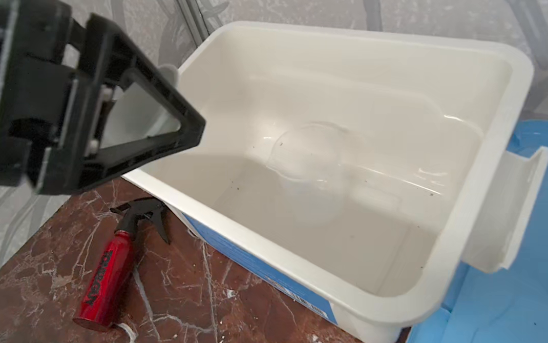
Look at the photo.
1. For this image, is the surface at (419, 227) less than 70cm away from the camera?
Yes
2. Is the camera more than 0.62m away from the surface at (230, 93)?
No
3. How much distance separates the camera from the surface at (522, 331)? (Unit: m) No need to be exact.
The camera is 0.33m from the surface at (522, 331).
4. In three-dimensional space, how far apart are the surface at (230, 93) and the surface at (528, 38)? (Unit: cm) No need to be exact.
Best guess: 35cm.
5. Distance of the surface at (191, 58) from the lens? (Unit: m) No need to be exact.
Close to 0.42m.
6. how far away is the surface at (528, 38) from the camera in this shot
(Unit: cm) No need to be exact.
Its depth is about 44cm.
